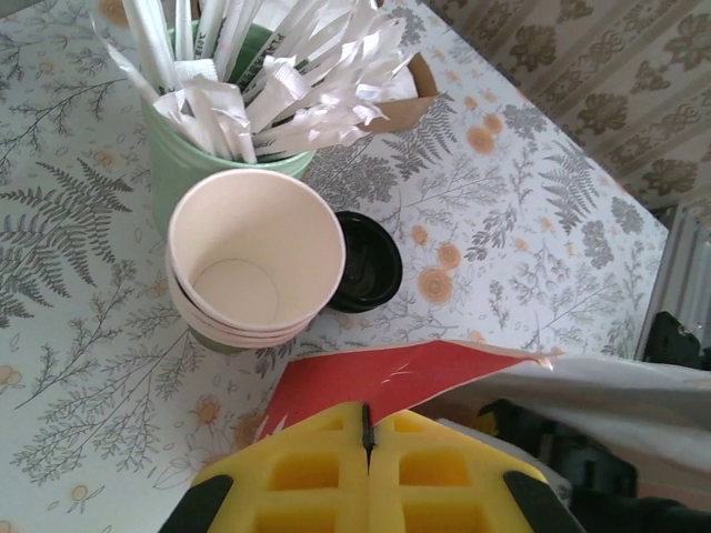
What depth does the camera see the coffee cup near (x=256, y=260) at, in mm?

314 mm

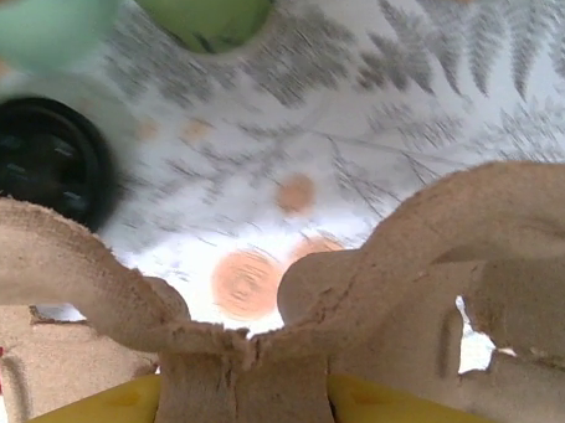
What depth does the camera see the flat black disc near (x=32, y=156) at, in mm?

256 mm

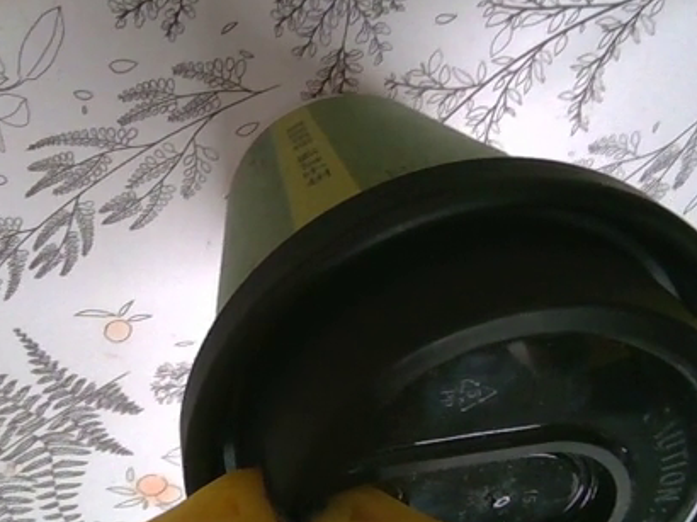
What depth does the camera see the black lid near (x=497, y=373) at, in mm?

85 mm

